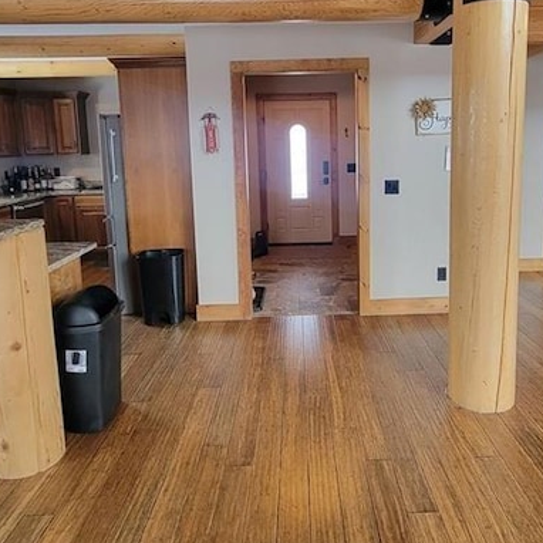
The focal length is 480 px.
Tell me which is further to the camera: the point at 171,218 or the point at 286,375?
the point at 171,218

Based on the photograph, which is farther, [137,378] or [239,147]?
[239,147]

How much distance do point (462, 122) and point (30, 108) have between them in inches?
228

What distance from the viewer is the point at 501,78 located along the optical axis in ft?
7.17

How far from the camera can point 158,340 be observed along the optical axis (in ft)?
13.0

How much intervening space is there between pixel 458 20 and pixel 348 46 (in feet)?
5.24

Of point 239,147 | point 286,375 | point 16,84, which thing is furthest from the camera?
point 16,84

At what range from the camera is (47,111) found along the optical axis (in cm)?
636

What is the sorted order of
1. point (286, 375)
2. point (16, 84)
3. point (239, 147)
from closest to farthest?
point (286, 375) < point (239, 147) < point (16, 84)

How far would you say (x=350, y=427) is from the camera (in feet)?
8.65

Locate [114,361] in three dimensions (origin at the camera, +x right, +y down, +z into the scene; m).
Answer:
(-0.87, 0.48, 2.84)

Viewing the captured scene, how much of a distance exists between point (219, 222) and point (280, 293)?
1175 millimetres

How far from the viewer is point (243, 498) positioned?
2209mm

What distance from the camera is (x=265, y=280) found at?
5.43 metres

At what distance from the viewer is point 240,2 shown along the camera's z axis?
296 cm

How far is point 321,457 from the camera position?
2422 millimetres

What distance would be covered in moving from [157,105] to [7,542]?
125 inches

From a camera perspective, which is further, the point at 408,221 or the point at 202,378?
the point at 408,221

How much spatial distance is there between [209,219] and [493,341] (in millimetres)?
2467

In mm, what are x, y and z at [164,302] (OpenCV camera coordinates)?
(-892, 232, 4189)

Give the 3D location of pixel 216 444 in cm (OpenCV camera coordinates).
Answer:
(-27, 86, 259)

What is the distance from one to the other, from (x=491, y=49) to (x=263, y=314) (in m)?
2.89

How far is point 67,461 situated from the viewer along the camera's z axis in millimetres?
2548
